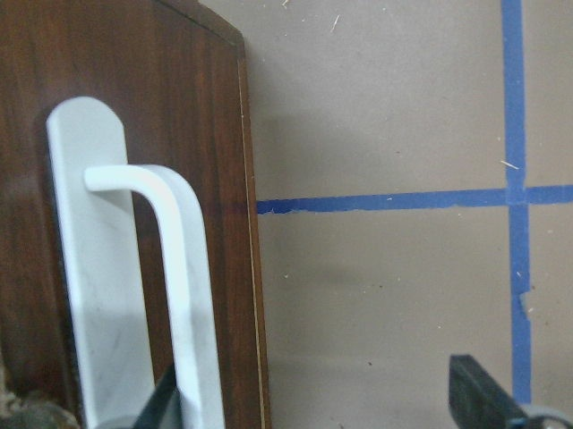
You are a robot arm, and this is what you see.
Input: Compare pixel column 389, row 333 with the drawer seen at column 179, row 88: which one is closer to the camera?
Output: The drawer seen at column 179, row 88.
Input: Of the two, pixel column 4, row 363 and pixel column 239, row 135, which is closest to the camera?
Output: Pixel column 4, row 363.
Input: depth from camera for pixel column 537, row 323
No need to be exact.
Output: 235 mm.
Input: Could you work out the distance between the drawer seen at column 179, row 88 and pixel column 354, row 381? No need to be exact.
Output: 212 mm.
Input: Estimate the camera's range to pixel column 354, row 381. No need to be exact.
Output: 276 mm.
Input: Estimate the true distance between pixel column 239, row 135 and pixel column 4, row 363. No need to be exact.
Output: 182 mm.
